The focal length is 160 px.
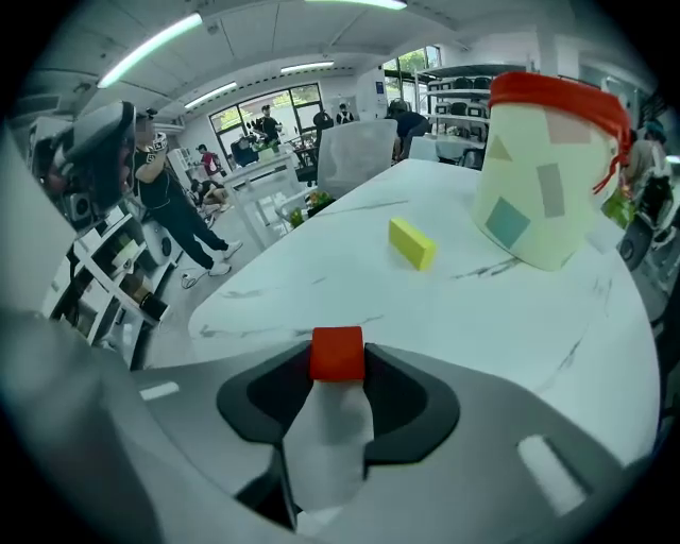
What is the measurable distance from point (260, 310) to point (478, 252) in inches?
10.21

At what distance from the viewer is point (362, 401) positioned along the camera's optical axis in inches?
3.64

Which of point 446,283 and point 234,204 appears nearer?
point 446,283

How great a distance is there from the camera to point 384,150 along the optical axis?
57.4cm

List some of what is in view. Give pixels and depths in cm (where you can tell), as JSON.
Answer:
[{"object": "small red block", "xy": [337, 349]}, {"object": "white table", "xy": [510, 351]}, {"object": "container", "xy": [542, 169]}, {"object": "yellow block", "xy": [412, 242], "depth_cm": 15.1}]

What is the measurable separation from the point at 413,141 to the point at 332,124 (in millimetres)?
1278

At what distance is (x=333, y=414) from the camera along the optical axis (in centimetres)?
8.8

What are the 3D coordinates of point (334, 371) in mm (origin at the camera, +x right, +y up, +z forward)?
(-3, -64, 87)

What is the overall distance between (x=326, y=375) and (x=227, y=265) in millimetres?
1841

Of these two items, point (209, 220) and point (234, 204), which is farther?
point (209, 220)

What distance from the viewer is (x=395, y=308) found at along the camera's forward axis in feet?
0.443

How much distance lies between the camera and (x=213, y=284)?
4.646ft

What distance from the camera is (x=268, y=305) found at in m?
0.158

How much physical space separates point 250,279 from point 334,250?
0.115m

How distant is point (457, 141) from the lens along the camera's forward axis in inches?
58.10

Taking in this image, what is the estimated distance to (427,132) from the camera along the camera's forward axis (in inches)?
75.65

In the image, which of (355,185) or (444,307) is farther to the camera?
(355,185)

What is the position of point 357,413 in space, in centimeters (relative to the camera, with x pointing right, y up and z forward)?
(1.2, -10.2, 8.7)
